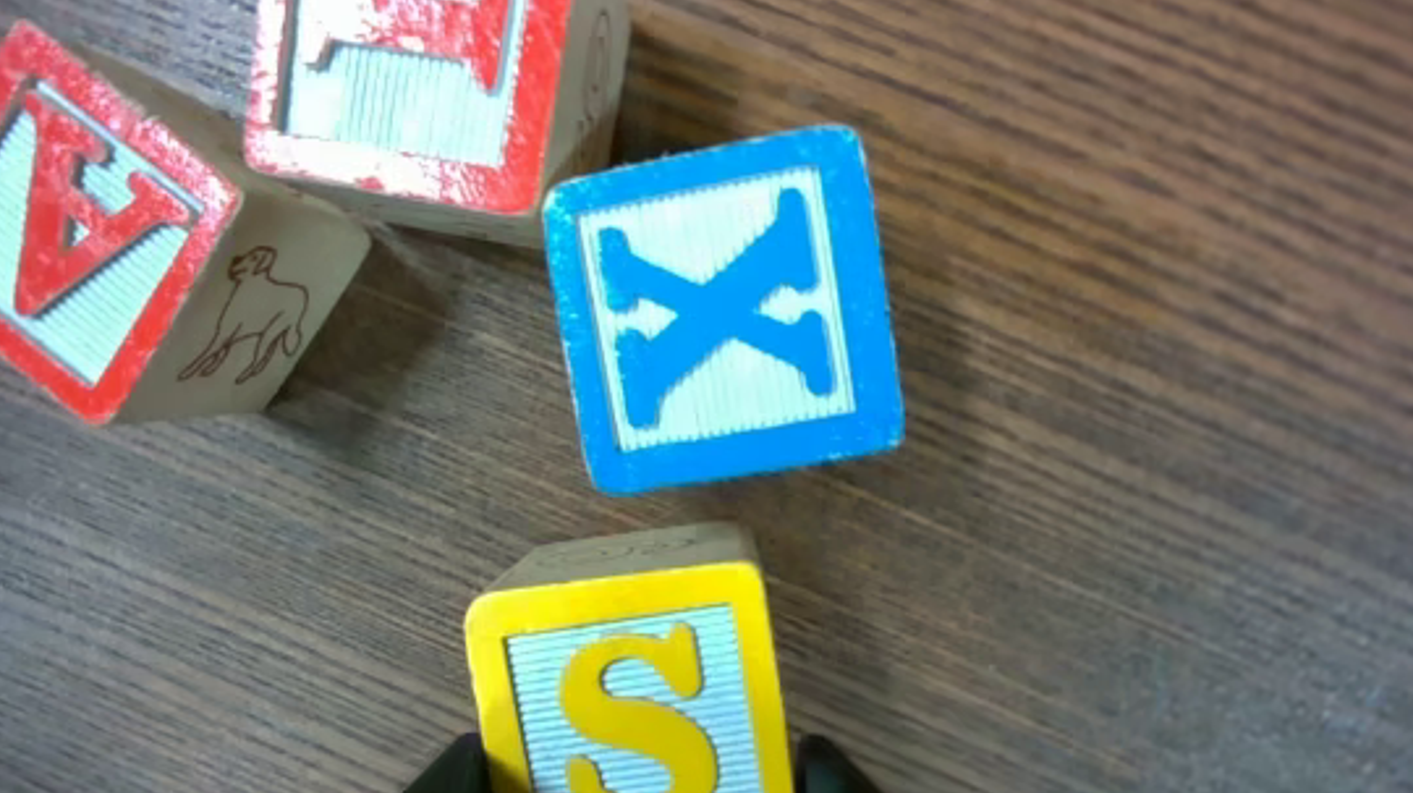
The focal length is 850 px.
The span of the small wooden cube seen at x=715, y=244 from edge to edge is 2.9 centimeters.
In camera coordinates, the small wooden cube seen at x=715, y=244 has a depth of 7.8 centimeters.
